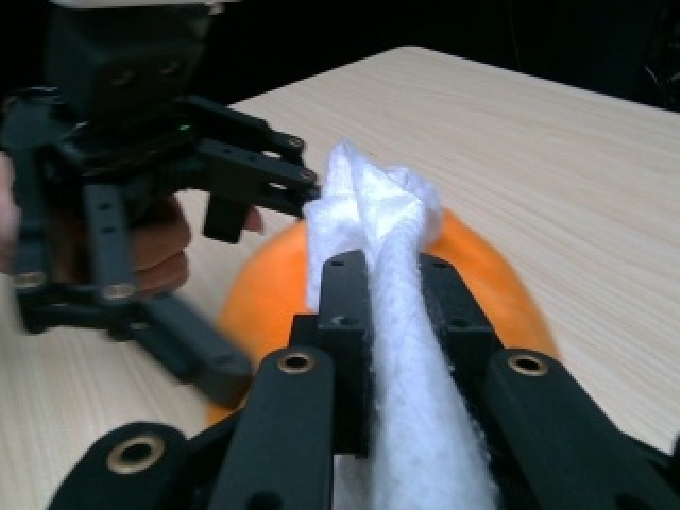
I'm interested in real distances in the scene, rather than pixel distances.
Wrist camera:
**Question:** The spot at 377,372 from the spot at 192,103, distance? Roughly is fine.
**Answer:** About 16 cm.

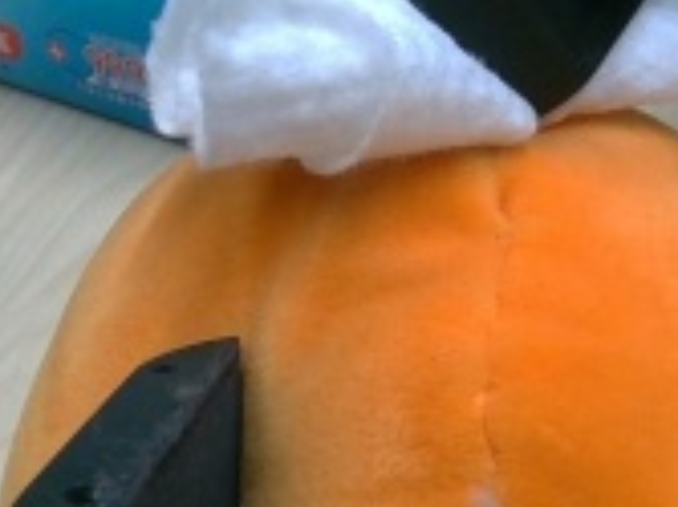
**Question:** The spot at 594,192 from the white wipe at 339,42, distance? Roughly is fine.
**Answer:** About 3 cm.

